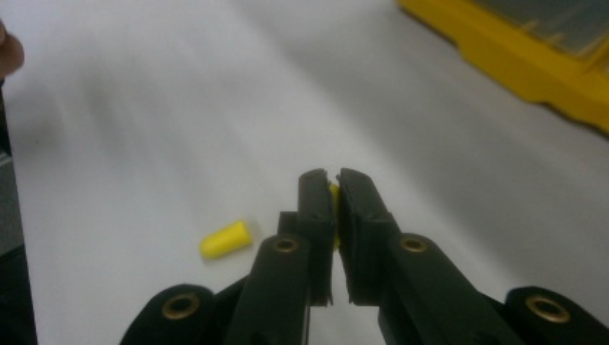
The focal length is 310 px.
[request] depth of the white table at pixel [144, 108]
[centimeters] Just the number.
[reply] 20.5
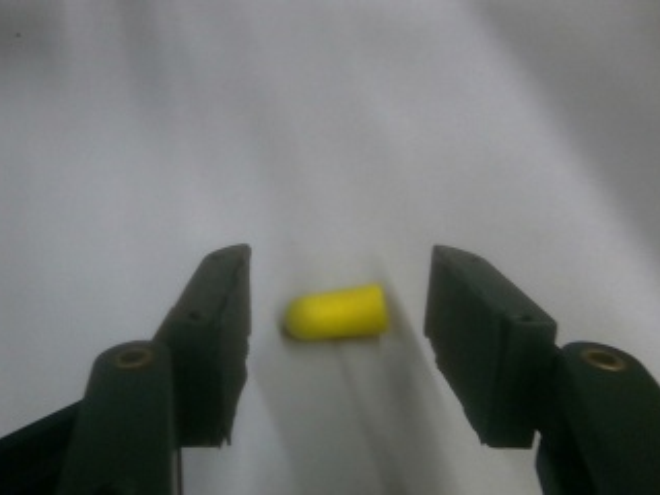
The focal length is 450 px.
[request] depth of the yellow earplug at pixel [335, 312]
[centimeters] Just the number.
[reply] 11.1
